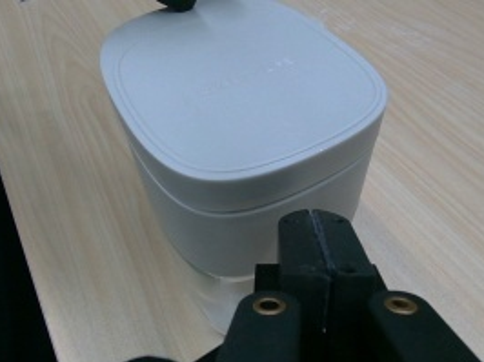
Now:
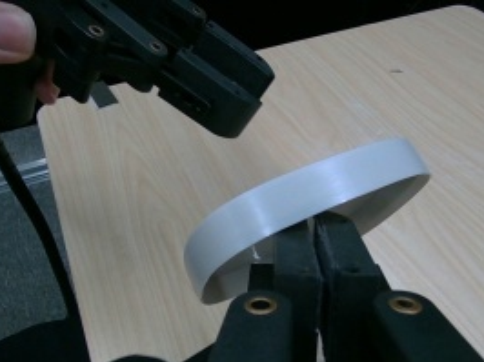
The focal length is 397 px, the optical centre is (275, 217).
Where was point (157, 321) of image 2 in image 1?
[87, 181]
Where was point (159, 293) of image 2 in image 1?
[89, 158]
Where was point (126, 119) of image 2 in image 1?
[52, 9]
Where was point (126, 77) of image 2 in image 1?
moved
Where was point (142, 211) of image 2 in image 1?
[71, 89]
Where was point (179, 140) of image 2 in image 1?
[110, 26]
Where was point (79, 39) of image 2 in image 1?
out of view
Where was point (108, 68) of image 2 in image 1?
moved
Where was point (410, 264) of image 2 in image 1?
hidden
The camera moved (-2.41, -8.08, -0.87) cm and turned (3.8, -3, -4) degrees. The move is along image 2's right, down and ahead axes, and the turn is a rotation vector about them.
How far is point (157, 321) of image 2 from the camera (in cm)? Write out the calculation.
Same point in image 1: (87, 181)
Lens distortion: small
Corrected for the turn = (87, 181) rotated by (-3.8, 3, 4) degrees = (115, 196)
Shift in y = 196 − 321 = -125 px
Pixels from centre = 196 − 217 = -21 px
Depth = (focal length × move down − pixels from centre × move ahead) / shift = (397 × (-8.08) − (-21) × (-0.87)) / (-125) = (-3207.76 − 18.27) / (-125) = -3226.03 / (-125) = 25.8 cm
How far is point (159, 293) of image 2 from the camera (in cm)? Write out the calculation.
Same point in image 1: (89, 158)
Lens distortion: small
Corrected for the turn = (89, 158) rotated by (-3.8, 3, 4) degrees = (119, 174)
Shift in y = 174 − 293 = -119 px
Pixels from centre = 174 − 217 = -43 px
Depth = (focal length × move down − pixels from centre × move ahead) / shift = (397 × (-8.08) − (-43) × (-0.87)) / (-119) = (-3207.76 − 37.41) / (-119) = -3245.17 / (-119) = 27.3 cm
